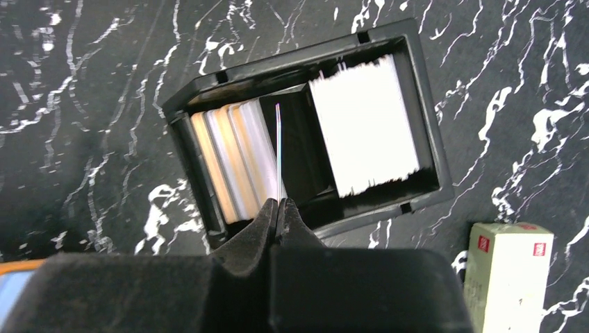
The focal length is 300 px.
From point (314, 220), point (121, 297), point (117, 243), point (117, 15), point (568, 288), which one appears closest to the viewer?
point (121, 297)

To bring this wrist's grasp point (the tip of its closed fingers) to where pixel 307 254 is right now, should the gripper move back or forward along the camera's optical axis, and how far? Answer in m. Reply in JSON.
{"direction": "back", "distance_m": 0.114}

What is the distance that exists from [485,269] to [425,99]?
0.17m

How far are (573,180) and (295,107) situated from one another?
0.28m

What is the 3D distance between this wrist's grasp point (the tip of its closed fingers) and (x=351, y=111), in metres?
0.10

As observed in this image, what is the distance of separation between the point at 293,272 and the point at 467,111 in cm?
29.3

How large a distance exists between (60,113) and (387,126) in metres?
0.27

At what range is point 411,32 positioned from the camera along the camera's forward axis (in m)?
0.20

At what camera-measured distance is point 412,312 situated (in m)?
0.03

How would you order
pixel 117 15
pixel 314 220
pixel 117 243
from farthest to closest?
pixel 117 243
pixel 117 15
pixel 314 220

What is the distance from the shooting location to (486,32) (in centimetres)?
26.5

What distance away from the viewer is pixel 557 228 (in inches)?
11.56

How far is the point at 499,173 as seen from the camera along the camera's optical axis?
0.926 ft

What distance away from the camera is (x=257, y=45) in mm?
253

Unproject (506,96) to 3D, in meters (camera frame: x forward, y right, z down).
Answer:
(0.273, 0.194, -0.067)

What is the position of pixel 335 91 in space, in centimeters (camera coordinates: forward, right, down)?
(20.8, 2.8, -5.4)

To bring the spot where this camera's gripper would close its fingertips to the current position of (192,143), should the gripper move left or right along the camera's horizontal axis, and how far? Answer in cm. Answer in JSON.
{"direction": "left", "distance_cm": 6.7}

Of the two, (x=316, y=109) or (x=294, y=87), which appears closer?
(x=316, y=109)

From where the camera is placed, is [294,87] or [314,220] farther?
[294,87]

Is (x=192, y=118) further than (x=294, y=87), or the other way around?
(x=294, y=87)

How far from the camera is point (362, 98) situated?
210 millimetres

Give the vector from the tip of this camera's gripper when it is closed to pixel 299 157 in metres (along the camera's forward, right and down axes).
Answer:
(0.111, 0.012, -0.028)

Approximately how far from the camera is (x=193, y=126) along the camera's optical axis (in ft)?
0.71

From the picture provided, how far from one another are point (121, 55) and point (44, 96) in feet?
0.24

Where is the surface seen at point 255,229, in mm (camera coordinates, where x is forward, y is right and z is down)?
(102, -13, 20)

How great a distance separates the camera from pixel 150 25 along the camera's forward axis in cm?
24.6
